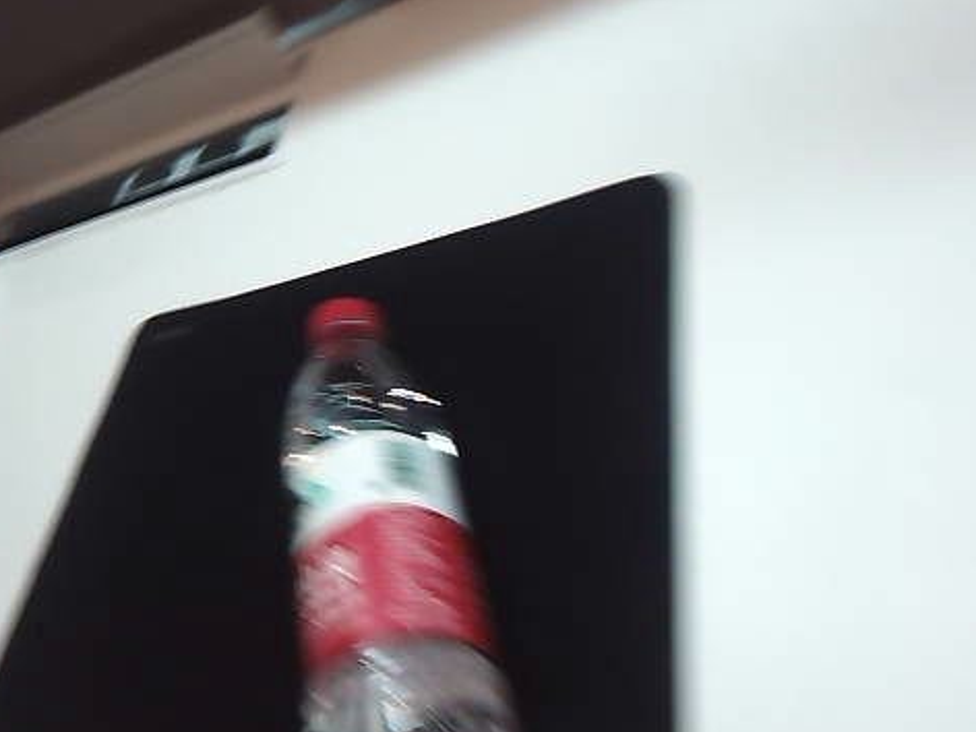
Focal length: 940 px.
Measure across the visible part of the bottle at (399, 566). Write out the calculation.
Actual size ~ 6.2 cm
Edges: (298, 589), (470, 551)
Size in pixels = sqrt((470 - 298)**2 + (589 - 551)**2) = 176 px
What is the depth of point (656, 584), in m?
0.327
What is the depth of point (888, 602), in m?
0.289
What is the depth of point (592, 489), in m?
0.362
